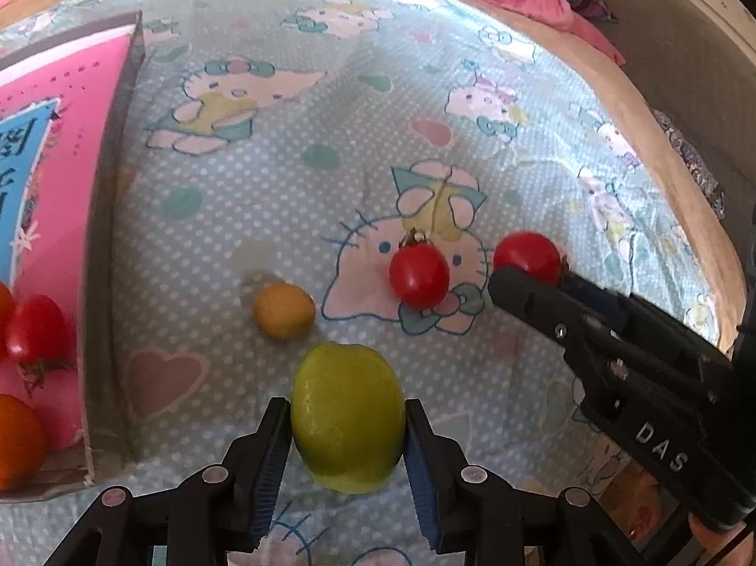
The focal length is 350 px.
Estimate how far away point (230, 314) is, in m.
0.140
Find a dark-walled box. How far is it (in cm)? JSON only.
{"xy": [100, 271], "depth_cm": 11.3}
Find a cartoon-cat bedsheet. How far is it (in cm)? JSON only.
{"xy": [270, 158], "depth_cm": 16.9}
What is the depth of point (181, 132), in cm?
16.0
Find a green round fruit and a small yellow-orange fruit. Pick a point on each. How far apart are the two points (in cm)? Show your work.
Green round fruit: at (347, 418), depth ≈ 9.8 cm
Small yellow-orange fruit: at (283, 311), depth ≈ 13.5 cm
Difference in the image plane ≈ 4.1 cm
Depth difference = 13.5 - 9.8 = 3.7 cm
Straight-line distance = √(difference in the image plane² + depth difference²) = √(4.1² + 3.7²) = 5.5 cm
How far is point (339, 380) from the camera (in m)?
0.103
